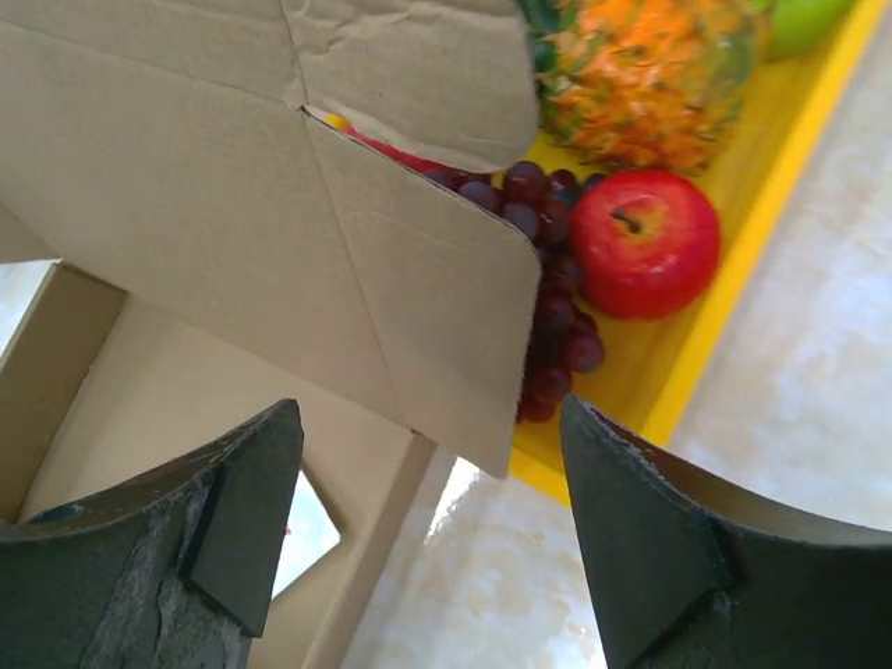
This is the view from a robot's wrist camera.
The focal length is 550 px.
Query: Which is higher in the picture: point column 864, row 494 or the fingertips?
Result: The fingertips.
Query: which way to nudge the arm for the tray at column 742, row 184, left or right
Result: Right.
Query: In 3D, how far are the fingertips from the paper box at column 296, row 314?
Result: Roughly 10.1cm.
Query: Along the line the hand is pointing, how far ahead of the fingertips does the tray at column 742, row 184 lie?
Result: Roughly 16.9cm.
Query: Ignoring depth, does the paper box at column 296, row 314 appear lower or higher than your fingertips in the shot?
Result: Higher.
